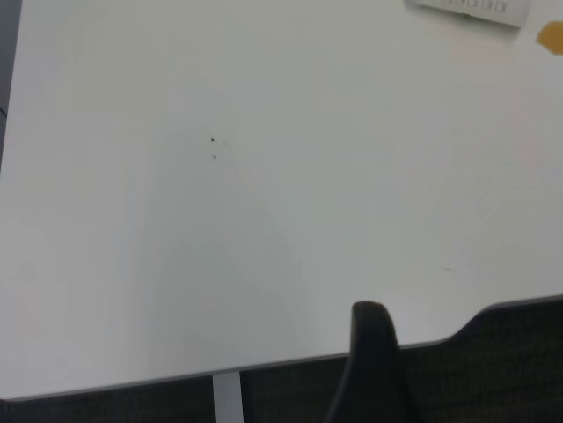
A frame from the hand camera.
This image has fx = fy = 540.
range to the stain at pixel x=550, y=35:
60 cm
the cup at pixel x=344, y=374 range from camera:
not in view
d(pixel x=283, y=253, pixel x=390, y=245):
10 cm
